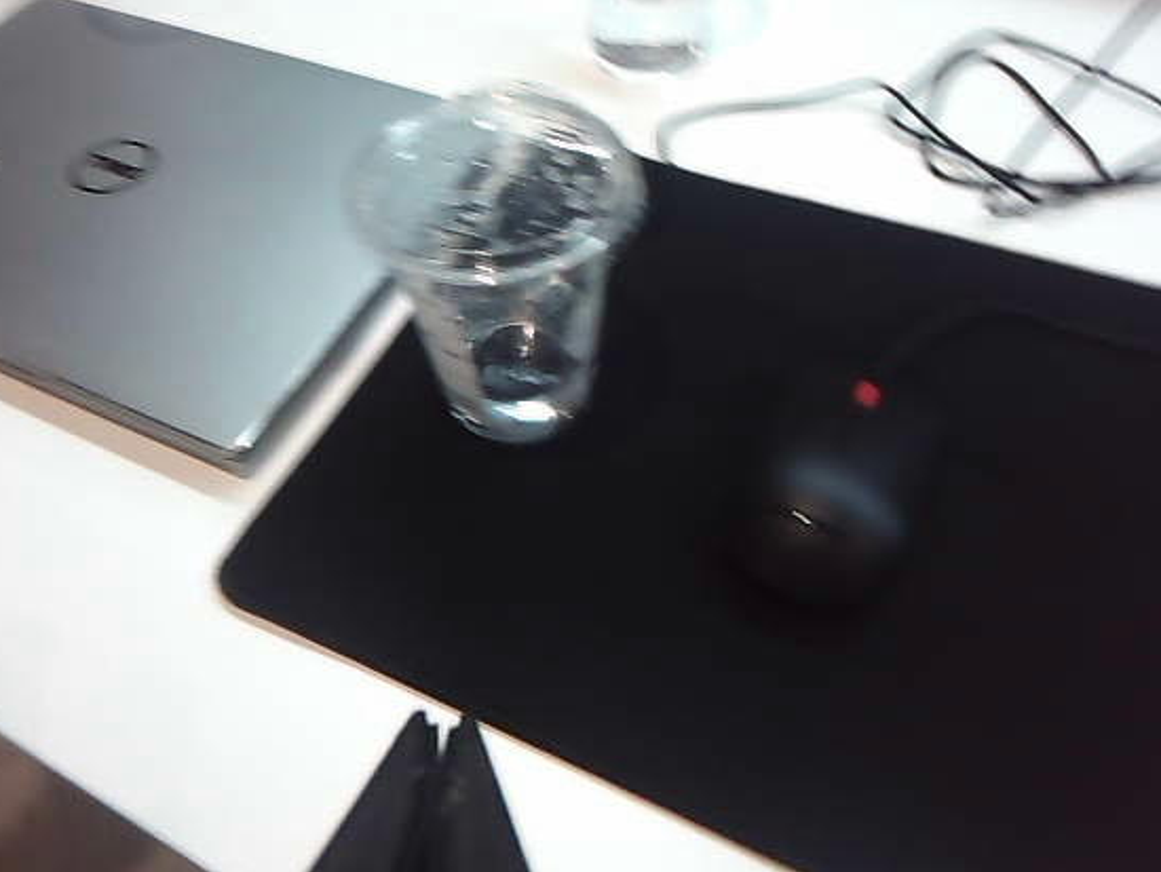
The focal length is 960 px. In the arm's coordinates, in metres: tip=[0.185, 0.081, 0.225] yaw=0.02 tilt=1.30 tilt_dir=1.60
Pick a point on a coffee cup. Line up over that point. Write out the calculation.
Coffee cup: pixel (492, 260)
Spot straight below the gripper: below the picture
Error right in the picture ≈ -0.011 m
Error up in the picture ≈ 0.187 m
Picture right, in the arm's axes = (cos(yaw), sin(yaw)) = (cos(0.02), sin(0.02)) = (1.000, 0.020)
Picture up, in the arm's axes = (-sin(yaw), cos(yaw)) = (-0.020, 1.000)
Move = error right * picture right + error up * picture up = -0.011 * (1.000, 0.020) + 0.187 * (-0.020, 1.000) = (-0.015, 0.187) m
New position = tip + move = (0.185, 0.081) + (-0.015, 0.187) = (0.170, 0.268) m
Distance to move = sqrt((-0.015)^2 + 0.187^2) = 0.188 m
Lined up before the move (within 0.02 m)? 0.188 >= 0.02, so no
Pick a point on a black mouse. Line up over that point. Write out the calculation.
Black mouse: pixel (830, 499)
Spot straight below the gripper: below the picture
Error right in the picture ≈ 0.099 m
Error up in the picture ≈ 0.154 m
Picture right, in the arm's axes = (cos(yaw), sin(yaw)) = (cos(0.02), sin(0.02)) = (1.000, 0.020)
Picture up, in the arm's axes = (-sin(yaw), cos(yaw)) = (-0.020, 1.000)
Move = error right * picture right + error up * picture up = 0.099 * (1.000, 0.020) + 0.154 * (-0.020, 1.000) = (0.096, 0.156) m
New position = tip + move = (0.185, 0.081) + (0.096, 0.156) = (0.281, 0.237) m
Distance to move = sqrt(0.096^2 + 0.156^2) = 0.183 m
Lined up before the move (within 0.02 m)? 0.183 >= 0.02, so no
